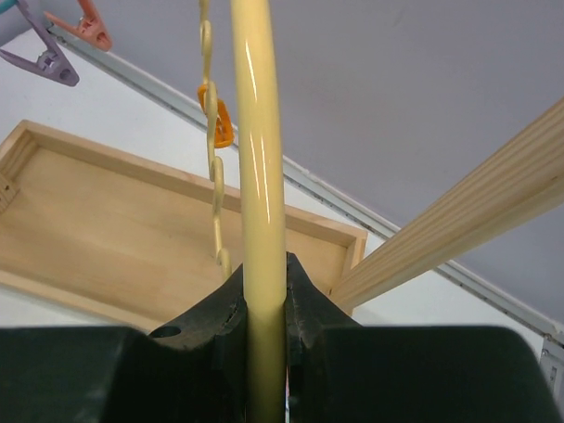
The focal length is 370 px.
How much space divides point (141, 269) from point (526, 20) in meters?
0.546

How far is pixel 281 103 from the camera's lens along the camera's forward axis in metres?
0.593

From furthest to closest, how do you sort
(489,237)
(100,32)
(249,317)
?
(100,32)
(489,237)
(249,317)

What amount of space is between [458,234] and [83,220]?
529 millimetres

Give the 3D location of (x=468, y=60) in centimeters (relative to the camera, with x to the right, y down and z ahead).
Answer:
(20.0, -16.1, 38.8)

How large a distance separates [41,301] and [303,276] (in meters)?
0.525

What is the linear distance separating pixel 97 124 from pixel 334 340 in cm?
71.4

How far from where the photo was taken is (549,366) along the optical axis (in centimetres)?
59.4

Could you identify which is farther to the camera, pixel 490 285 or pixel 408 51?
pixel 490 285

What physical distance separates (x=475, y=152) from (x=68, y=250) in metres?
0.581

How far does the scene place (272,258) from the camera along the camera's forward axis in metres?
0.095

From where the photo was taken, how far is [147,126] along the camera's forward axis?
66.1 cm

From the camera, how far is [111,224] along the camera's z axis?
563mm

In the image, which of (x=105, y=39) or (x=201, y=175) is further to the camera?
(x=201, y=175)

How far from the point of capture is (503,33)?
35.1cm

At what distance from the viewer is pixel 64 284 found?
51.2 cm

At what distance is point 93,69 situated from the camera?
2.289ft

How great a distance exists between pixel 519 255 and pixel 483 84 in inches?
11.98

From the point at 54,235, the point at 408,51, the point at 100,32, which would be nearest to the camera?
the point at 100,32

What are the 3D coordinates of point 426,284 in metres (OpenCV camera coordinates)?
(0.243, 0.123, 0.612)

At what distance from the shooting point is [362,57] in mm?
453

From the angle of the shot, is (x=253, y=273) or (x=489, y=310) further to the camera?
(x=489, y=310)

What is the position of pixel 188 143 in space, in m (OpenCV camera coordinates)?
(-0.167, -0.122, 0.660)
